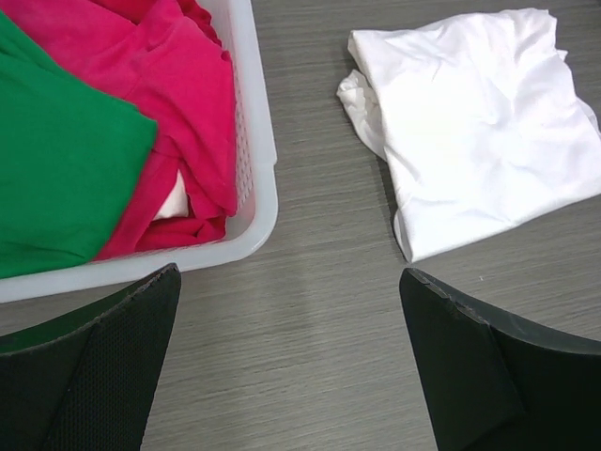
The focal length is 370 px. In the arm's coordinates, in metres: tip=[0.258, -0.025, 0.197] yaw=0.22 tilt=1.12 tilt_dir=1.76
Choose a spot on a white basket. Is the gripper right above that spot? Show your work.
White basket: at (251, 225)
Spot straight below the gripper: (281, 298)
Error right in the image: about -0.022 m
Error up in the image: about 0.040 m
Image right, in the arm's axes = (cos(yaw), sin(yaw)) = (cos(0.22), sin(0.22)) = (0.976, 0.218)
Image up, in the arm's axes = (-sin(yaw), cos(yaw)) = (-0.218, 0.976)
Move = error right * image right + error up * image up = -0.022 * (0.976, 0.218) + 0.040 * (-0.218, 0.976) = (-0.030, 0.034) m
New position = tip + move = (0.258, -0.025) + (-0.030, 0.034) = (0.228, 0.009) m
Length of the move = sqrt((-0.030)^2 + 0.034^2) = 0.045 m
Lined up (within 0.02 m)? 0.045 >= 0.02, so no
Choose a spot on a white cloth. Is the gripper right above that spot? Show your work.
White cloth: at (474, 116)
Spot straight below the gripper: (281, 298)
Error right in the image: about 0.183 m
Error up in the image: about 0.167 m
Image right, in the arm's axes = (cos(yaw), sin(yaw)) = (cos(0.22), sin(0.22)) = (0.976, 0.218)
Image up, in the arm's axes = (-sin(yaw), cos(yaw)) = (-0.218, 0.976)
Move = error right * image right + error up * image up = 0.183 * (0.976, 0.218) + 0.167 * (-0.218, 0.976) = (0.142, 0.203) m
New position = tip + move = (0.258, -0.025) + (0.142, 0.203) = (0.400, 0.178) m
Length of the move = sqrt(0.142^2 + 0.203^2) = 0.248 m
Lined up (within 0.02 m)? 0.248 >= 0.02, so no
